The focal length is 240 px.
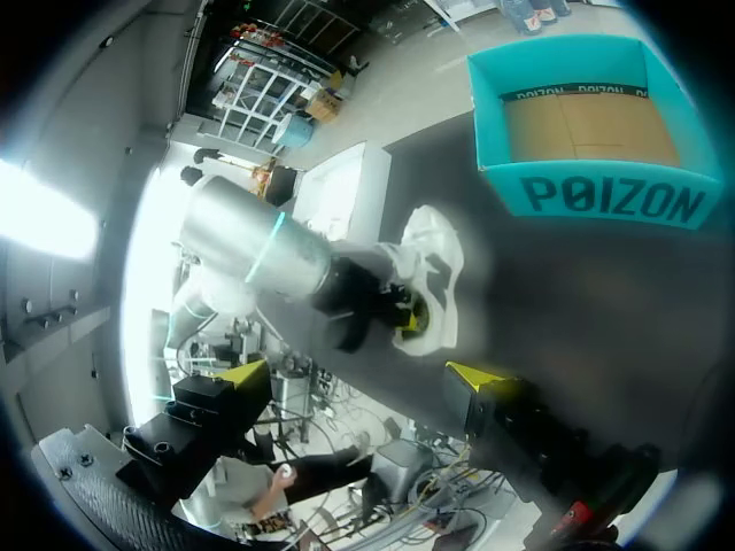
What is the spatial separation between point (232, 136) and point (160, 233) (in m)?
2.394

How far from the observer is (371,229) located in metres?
0.597

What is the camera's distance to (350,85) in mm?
2610

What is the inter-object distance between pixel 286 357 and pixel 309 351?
1.826 meters

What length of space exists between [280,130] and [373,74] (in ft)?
5.506

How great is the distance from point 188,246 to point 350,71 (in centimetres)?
383.9

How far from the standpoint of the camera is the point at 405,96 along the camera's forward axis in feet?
5.856

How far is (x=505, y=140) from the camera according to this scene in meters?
0.336

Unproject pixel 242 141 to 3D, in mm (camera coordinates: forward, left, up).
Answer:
(3977, 2387, 2757)

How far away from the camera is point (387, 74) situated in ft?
6.818

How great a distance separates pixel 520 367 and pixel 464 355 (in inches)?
4.35

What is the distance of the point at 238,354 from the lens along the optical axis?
3.128m

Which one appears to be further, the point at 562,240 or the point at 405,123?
the point at 405,123

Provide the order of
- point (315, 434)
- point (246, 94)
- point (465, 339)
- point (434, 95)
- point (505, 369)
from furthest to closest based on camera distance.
1. point (246, 94)
2. point (315, 434)
3. point (434, 95)
4. point (465, 339)
5. point (505, 369)

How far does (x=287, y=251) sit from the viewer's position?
25.7 centimetres

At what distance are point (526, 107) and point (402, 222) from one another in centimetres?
40.9

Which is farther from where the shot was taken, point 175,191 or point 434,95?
point 175,191

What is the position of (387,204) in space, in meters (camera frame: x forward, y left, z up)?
(0.614, -0.073, 0.189)

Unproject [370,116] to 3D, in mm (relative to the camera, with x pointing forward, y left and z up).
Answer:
(2144, -110, 1681)

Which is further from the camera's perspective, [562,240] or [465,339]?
[465,339]

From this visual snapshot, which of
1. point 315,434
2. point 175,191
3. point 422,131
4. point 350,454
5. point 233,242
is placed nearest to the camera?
point 233,242

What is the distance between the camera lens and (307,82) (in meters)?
2.429

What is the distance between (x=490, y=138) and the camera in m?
0.289
